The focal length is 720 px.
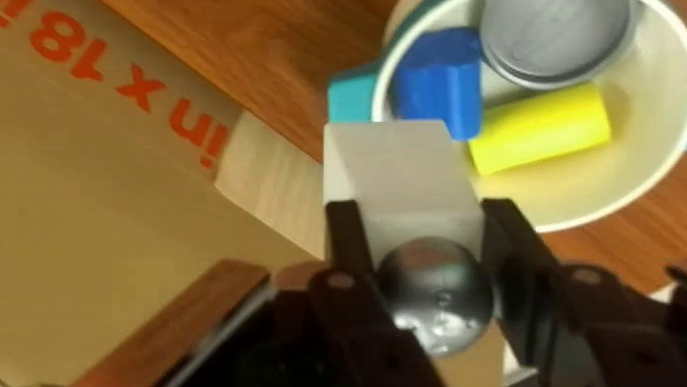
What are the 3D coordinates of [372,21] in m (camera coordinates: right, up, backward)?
(0.013, 0.081, -0.338)

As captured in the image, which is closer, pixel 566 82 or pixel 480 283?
pixel 480 283

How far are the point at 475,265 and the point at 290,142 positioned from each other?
0.905ft

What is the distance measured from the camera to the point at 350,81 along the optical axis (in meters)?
0.296

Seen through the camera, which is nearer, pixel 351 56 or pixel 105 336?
pixel 105 336

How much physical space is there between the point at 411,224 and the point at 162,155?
9.10 inches

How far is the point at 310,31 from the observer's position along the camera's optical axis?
0.343 meters

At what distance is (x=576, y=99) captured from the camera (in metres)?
0.331

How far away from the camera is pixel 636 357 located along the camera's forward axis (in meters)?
0.101

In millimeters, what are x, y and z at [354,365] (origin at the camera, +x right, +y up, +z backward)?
(1, -23, -97)

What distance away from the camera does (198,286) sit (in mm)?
123

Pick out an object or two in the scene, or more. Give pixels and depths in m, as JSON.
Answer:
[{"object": "white block-like shaker", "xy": [409, 178], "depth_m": 0.179}, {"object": "blue block", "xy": [439, 77], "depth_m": 0.310}, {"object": "grey round tin", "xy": [558, 30], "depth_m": 0.329}, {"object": "teal handle", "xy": [352, 96], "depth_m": 0.298}, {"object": "yellow cylinder", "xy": [542, 129], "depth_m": 0.335}]

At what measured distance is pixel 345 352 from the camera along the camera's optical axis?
0.100 metres

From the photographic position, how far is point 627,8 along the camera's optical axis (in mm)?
318

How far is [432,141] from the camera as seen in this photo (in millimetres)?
199

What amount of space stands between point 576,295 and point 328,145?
0.294ft

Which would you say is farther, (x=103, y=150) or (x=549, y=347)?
(x=103, y=150)

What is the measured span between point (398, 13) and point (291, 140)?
0.343 feet
